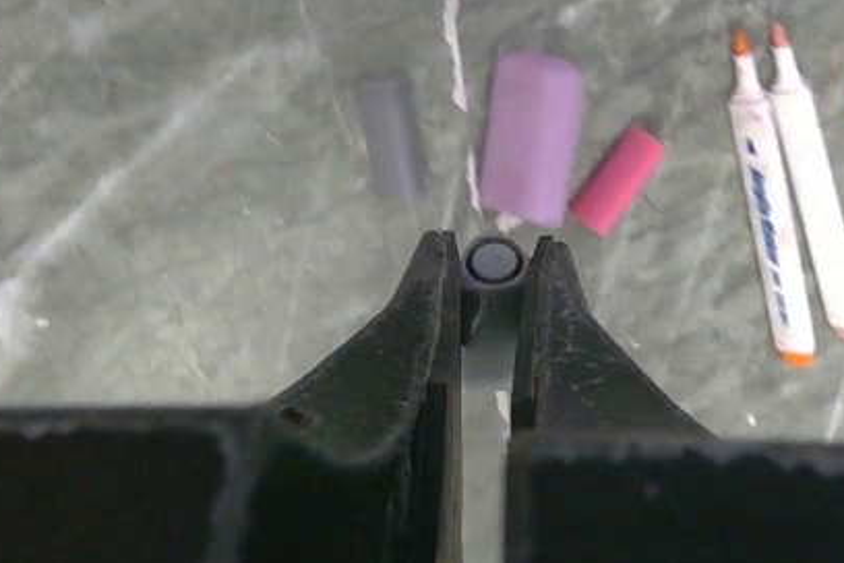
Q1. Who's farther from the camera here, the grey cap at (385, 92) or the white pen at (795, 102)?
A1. The white pen, I'd say.

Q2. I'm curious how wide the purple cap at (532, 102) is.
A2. Something like 23 millimeters.

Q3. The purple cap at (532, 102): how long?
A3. It measures roughly 40 millimeters.

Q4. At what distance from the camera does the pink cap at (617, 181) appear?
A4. The depth is 243 millimeters.

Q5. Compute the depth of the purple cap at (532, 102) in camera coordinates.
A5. I'd say 217 millimeters.

